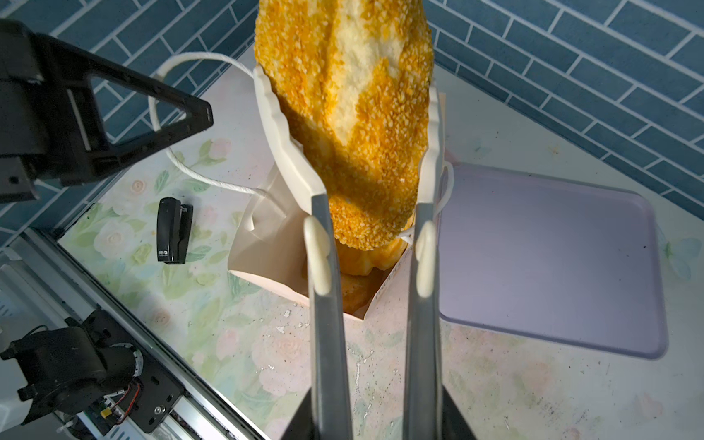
What is the depth value of the crumb-coated oval roll located at column 356, row 108? (Unit: inches) Round it. Use a full sentence. As far as I can tell, the crumb-coated oval roll located at column 356, row 108 is 5 inches from the camera.
Give the depth of the black stapler located at column 173, row 231 relative to the camera. (Unit: inches) Round it. Use a full sentence. The image puts the black stapler located at column 173, row 231 at a depth of 19 inches.
Estimate how far from the lens the lavender tray located at column 549, row 259 is. (Unit: inches) Round it. Use a full sentence. The distance from the camera to the lavender tray located at column 549, row 259 is 18 inches.
